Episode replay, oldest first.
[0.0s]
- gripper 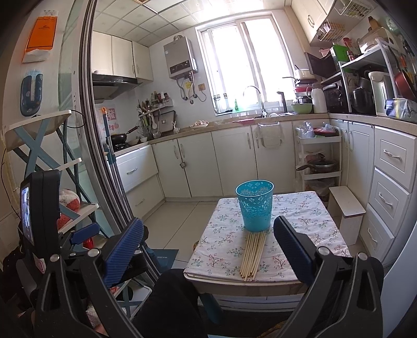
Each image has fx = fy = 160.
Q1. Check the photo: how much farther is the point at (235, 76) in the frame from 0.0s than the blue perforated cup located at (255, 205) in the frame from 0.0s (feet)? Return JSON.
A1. {"answer_ft": 4.0}

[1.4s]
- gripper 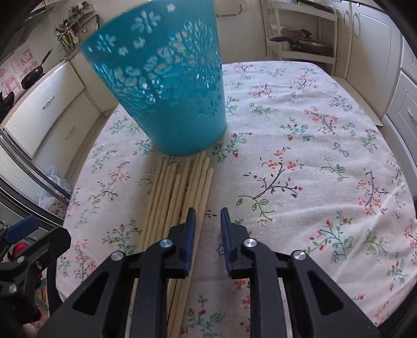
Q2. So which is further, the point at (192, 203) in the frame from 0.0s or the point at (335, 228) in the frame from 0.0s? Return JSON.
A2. {"answer": "point at (192, 203) in the frame from 0.0s"}

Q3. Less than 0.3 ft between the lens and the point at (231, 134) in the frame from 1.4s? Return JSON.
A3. {"answer": false}

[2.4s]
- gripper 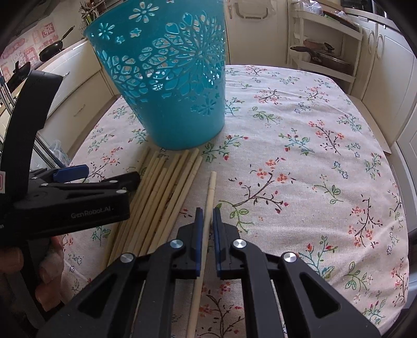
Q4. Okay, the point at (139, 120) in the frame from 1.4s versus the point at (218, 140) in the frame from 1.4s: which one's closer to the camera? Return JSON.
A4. {"answer": "point at (139, 120) in the frame from 1.4s"}

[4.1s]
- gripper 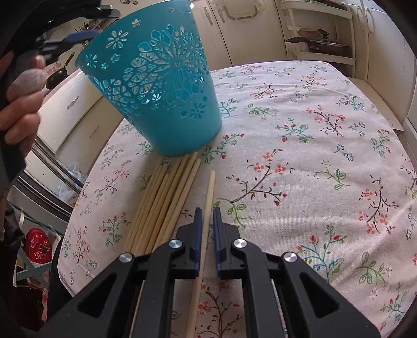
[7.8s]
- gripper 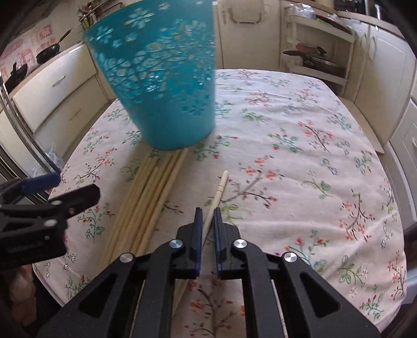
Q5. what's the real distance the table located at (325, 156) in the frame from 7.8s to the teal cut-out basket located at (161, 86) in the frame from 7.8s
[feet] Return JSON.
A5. {"answer_ft": 0.6}

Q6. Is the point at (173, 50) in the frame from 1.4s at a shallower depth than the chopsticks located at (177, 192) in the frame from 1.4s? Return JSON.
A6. {"answer": true}

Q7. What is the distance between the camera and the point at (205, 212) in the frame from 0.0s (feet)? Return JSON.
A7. {"answer_ft": 5.0}

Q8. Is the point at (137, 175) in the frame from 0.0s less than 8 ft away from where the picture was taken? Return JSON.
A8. {"answer": true}

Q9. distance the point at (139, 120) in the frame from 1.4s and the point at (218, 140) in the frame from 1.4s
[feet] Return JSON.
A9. {"answer_ft": 0.3}

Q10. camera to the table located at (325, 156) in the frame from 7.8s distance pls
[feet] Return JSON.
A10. {"answer_ft": 0.5}

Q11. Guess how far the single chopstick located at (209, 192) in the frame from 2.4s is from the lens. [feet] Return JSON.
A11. {"answer_ft": 0.5}

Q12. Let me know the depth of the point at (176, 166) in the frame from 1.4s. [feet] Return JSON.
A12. {"answer_ft": 0.6}

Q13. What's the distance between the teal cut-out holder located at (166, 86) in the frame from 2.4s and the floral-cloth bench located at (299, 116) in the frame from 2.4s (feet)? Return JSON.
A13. {"answer_ft": 0.6}

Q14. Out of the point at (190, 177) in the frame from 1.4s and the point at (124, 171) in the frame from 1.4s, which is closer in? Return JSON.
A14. {"answer": "point at (190, 177) in the frame from 1.4s"}

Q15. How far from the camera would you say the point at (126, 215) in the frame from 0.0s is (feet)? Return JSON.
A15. {"answer_ft": 2.0}

